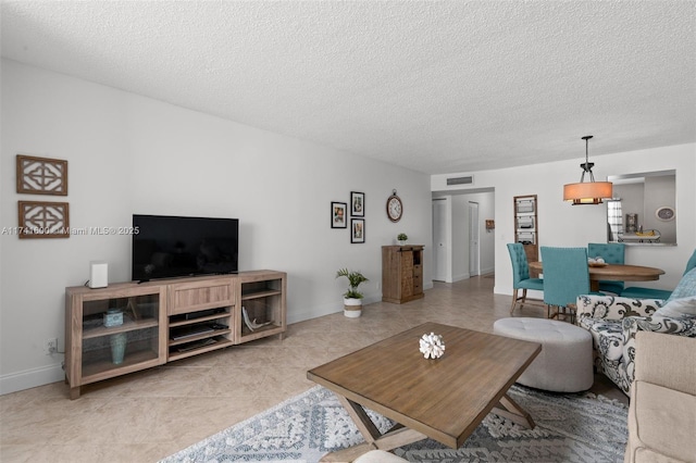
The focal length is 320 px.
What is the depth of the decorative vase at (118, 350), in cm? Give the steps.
Opposite edges: (118, 333), (118, 364)
Physical span ≈ 25.1 cm
Span in the image = 364 − 333 = 31 px
Depth = focal length × physical span ÷ span in the image = 320 × 25.1 ÷ 31 = 259.1 cm
